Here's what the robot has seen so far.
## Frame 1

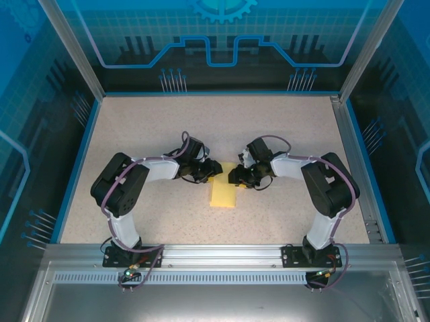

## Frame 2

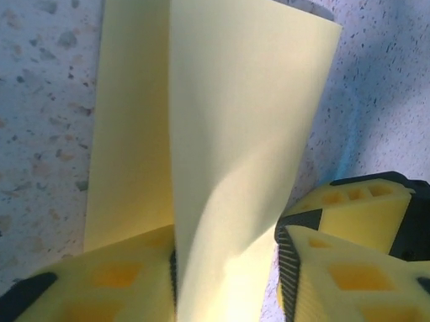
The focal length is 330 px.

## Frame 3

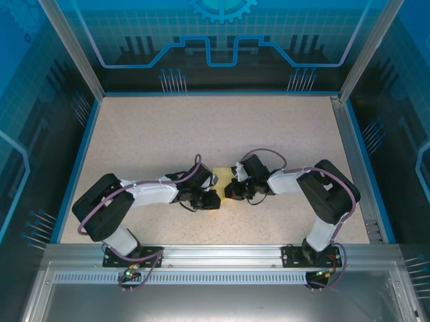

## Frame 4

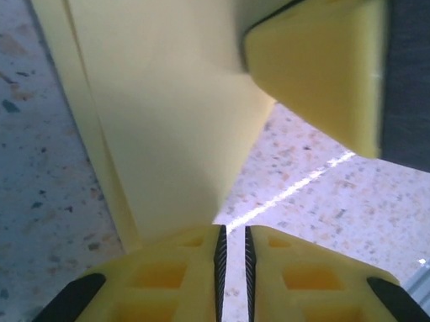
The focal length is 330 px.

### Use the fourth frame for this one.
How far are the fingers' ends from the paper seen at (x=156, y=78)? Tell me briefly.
Something like 5.0 cm.

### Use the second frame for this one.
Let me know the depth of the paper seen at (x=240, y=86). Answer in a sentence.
That's 10.8 cm.

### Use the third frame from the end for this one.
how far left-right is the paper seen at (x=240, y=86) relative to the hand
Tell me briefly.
Best guess: 0.1 cm to the right.

